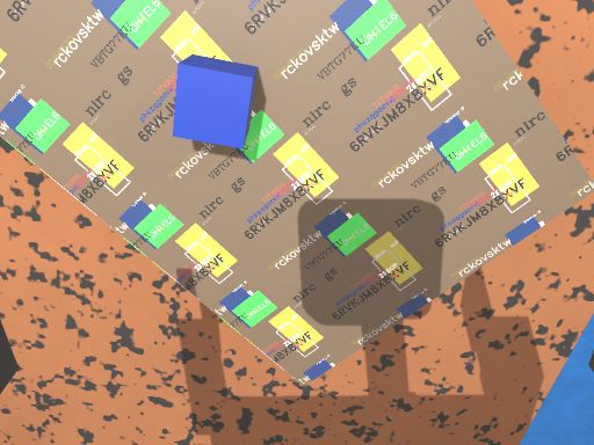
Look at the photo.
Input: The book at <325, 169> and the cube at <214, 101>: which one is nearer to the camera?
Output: cube
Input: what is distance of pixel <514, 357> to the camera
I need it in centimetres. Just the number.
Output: 26.6
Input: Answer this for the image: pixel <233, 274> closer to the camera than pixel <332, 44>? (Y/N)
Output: N.
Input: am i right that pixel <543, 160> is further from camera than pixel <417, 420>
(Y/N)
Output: N.
